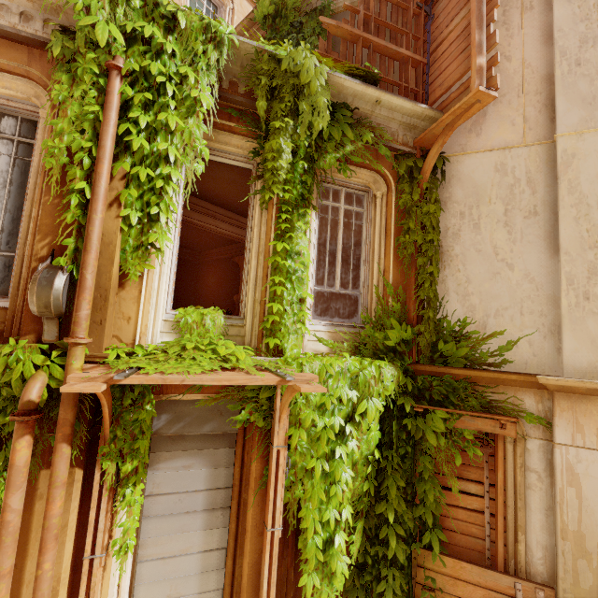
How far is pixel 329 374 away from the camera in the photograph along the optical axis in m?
4.56

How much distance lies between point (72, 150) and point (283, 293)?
309cm

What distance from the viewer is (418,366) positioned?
5.03 meters

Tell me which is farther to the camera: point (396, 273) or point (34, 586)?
point (396, 273)

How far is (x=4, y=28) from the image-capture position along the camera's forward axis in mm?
3684

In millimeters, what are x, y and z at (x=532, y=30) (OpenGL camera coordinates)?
(4176, 4812, -5355)

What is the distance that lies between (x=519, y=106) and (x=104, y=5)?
6.44 m

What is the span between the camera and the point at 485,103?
4.52 meters

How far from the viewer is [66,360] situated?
3.26 m

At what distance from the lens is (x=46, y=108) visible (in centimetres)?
400

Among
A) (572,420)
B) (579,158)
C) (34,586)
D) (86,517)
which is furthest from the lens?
(579,158)

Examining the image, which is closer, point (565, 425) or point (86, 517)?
point (86, 517)

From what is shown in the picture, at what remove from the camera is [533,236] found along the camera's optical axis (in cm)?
495

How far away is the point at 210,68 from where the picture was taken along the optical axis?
4.12 m

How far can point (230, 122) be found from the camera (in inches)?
182

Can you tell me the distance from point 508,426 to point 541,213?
348cm

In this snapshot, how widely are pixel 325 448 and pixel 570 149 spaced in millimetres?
6061

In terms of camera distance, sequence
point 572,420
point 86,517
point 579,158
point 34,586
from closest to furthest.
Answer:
point 34,586, point 86,517, point 572,420, point 579,158

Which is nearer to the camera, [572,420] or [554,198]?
[572,420]

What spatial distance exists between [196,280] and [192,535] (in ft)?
37.3

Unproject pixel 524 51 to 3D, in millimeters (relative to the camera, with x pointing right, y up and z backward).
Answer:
(4042, 4427, -5355)

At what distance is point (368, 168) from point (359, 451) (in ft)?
15.8

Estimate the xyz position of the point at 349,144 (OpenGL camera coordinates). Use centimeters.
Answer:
(87, 264, -511)
